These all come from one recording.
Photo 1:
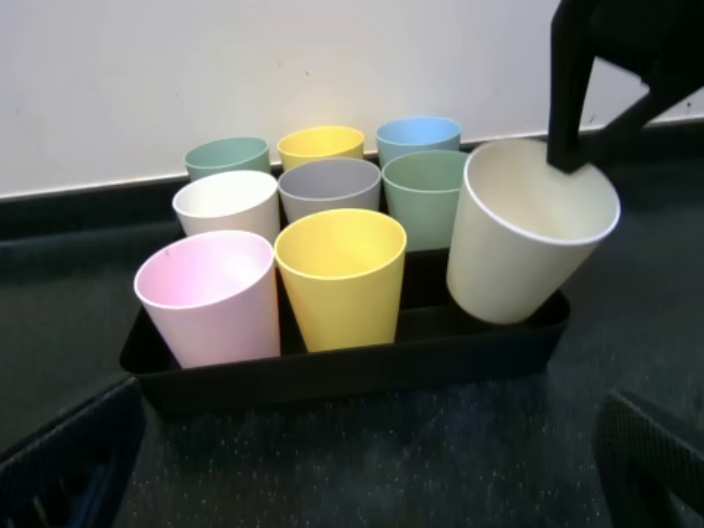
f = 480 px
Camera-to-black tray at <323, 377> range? 26.2 cm.
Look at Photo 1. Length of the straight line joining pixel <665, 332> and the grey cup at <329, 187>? 24.7 cm.
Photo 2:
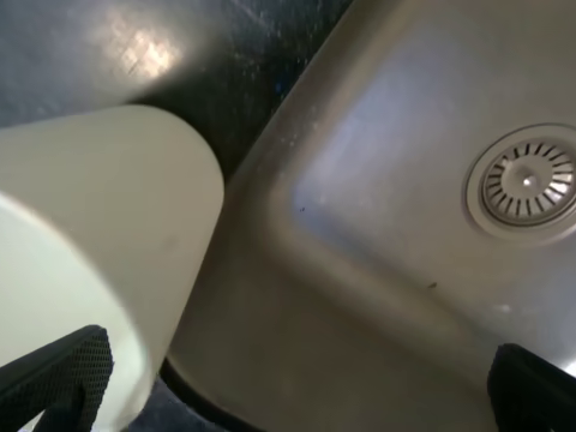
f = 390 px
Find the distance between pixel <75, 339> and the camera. 8.7 cm.
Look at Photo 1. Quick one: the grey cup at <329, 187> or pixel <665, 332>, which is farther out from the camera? The grey cup at <329, 187>.
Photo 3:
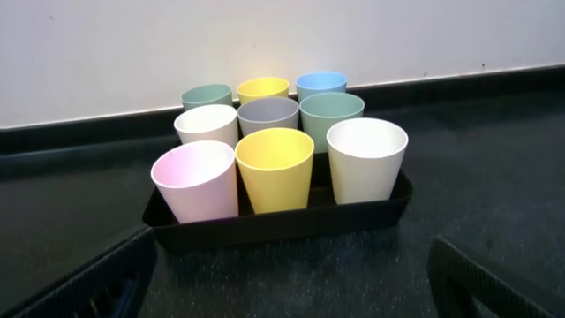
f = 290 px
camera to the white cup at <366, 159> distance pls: 23.9 cm.
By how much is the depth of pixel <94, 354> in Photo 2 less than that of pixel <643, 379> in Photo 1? 18.4 cm.
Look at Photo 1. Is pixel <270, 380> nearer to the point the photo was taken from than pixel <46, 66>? Yep.
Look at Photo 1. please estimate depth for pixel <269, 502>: 22.8 cm.
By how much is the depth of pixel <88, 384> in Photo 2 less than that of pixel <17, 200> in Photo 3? 28.2 cm.
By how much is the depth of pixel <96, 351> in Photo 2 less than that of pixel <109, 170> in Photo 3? 32.5 cm.
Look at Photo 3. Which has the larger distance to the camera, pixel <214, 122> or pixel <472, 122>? Pixel <472, 122>.
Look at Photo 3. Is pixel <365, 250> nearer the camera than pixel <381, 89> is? Yep.
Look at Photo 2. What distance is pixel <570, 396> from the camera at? 7.1 cm.
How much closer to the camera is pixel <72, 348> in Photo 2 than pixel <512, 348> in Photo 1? 18.0 cm.
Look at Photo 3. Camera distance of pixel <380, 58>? 46.7 cm.
